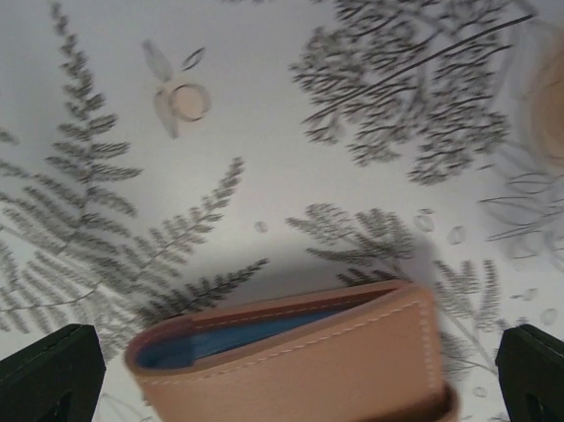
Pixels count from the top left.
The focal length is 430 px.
[INFO] the card holder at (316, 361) distance from fingertips: 1.1 centimetres.
